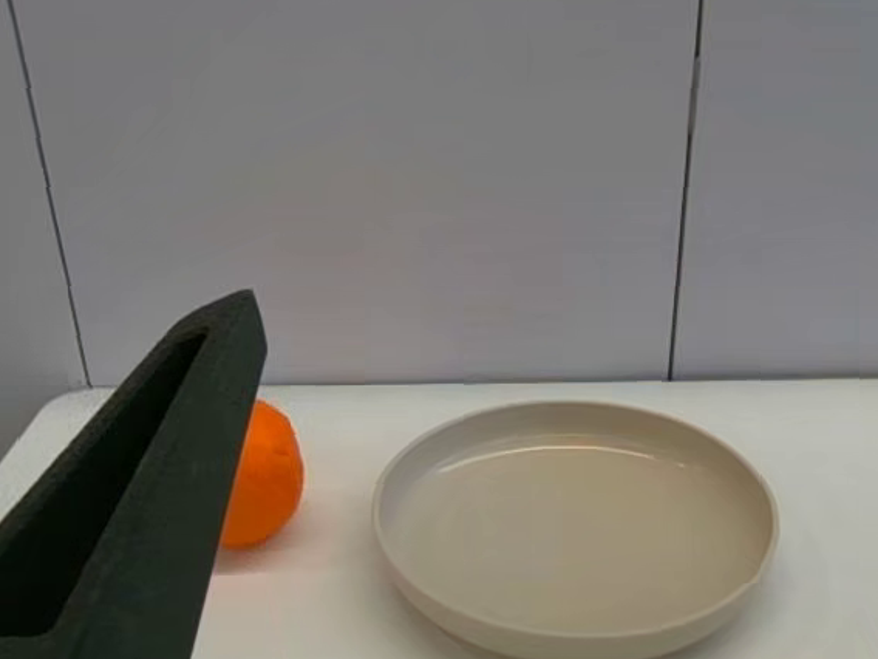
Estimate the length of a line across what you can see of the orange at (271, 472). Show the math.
Physical size ~ 6.8 cm
Edge pixels: (252, 544), (286, 417)
Size in pixels = sqrt((286 - 252)**2 + (544 - 417)**2) = 131 px
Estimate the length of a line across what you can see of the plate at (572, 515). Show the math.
Physical size ~ 20.4 cm
Edge pixels: (376, 533), (775, 533)
Size in pixels = 775 - 376 = 399 px
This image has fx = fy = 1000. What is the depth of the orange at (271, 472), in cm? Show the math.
Depth = focal length * physical size / size in pixels = 1000 * 6.8 / 131 = 51.9 cm
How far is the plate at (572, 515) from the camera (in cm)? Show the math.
Depth = focal length * physical size / size in pixels = 1000 * 20.4 / 399 = 51.1 cm
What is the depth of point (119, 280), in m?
0.640
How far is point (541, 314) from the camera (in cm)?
68.2
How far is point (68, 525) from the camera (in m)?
0.085
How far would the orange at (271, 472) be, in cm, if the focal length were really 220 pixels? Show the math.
Depth = focal length * physical size / size in pixels = 220 * 6.8 / 131 = 11.4 cm
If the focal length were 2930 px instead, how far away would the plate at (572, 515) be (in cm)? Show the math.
Depth = focal length * physical size / size in pixels = 2930 * 20.4 / 399 = 149.8 cm
